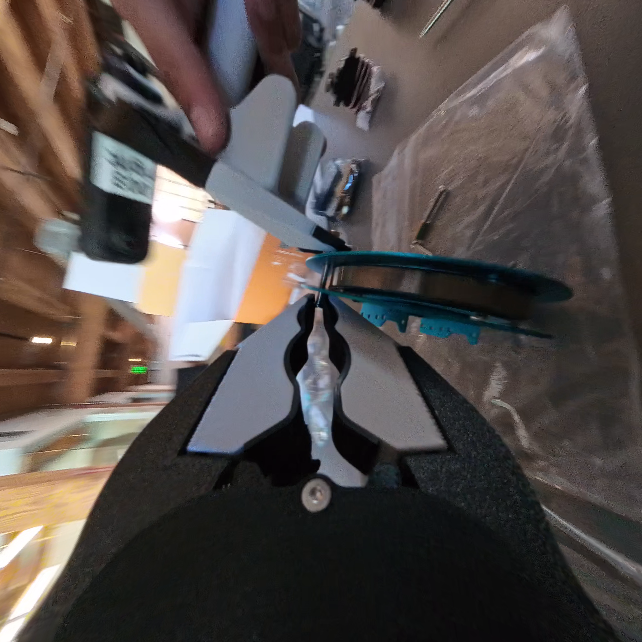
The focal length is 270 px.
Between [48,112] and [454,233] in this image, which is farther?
[48,112]

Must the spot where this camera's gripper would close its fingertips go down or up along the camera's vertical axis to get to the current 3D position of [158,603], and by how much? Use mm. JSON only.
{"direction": "down", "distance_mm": 56}

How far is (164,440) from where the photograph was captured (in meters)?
0.07

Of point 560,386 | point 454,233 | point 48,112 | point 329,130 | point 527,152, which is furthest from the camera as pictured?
point 48,112

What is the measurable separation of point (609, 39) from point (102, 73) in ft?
0.86

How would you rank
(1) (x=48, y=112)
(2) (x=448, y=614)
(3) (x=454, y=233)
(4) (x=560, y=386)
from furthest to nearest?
(1) (x=48, y=112) > (3) (x=454, y=233) > (4) (x=560, y=386) > (2) (x=448, y=614)

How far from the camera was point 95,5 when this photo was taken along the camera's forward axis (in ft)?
13.98

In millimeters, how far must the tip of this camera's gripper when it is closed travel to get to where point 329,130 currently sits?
399

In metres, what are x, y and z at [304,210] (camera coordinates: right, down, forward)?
(-0.009, -0.062, 0.150)

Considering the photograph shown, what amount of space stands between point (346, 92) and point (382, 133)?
0.09m

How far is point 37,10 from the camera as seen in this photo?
353.6cm

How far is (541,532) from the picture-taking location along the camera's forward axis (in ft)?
0.17

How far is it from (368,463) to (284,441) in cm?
2.3

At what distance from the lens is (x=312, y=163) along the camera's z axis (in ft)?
0.48

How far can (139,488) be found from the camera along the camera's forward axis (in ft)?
0.18

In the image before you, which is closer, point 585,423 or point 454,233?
point 585,423

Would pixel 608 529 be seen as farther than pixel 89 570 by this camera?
Yes

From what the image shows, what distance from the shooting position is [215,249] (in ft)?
2.74

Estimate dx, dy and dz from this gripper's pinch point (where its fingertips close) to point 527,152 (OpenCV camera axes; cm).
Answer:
(12.0, -8.3, 0.4)

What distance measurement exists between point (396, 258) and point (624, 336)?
4.27 inches

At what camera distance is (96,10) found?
169.59 inches

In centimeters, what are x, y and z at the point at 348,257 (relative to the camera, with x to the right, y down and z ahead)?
(1.1, -2.5, 10.7)

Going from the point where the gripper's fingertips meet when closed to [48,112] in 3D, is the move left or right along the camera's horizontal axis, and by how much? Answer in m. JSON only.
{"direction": "left", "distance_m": 3.997}

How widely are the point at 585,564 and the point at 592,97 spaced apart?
217mm

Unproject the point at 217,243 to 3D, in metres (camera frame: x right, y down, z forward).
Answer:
(-0.311, -0.234, 0.813)

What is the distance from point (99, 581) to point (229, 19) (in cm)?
20.6

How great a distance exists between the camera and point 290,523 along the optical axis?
48mm
